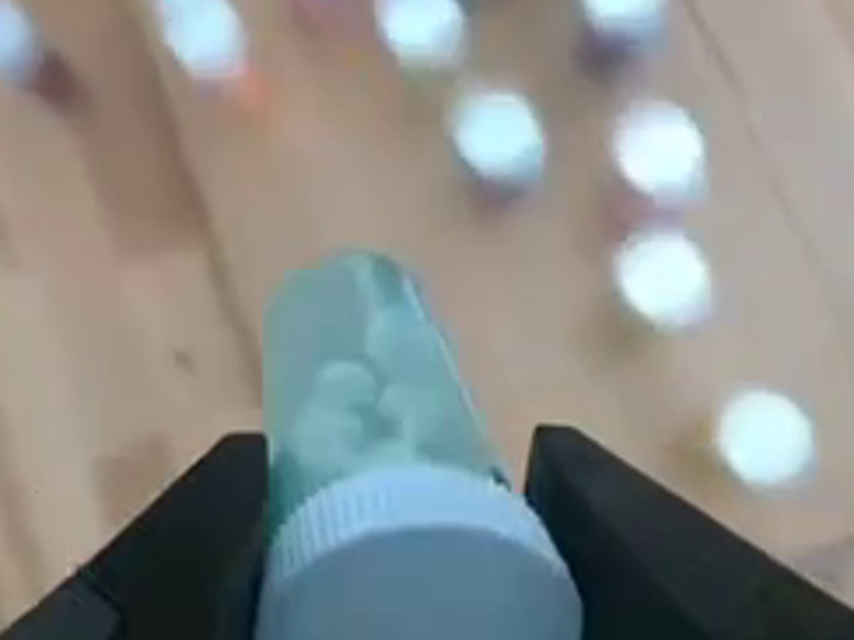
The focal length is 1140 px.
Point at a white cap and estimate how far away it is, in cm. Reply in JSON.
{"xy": [421, 599], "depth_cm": 8.5}
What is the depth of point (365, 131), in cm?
44.9
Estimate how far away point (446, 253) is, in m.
0.431
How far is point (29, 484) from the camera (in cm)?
49.4
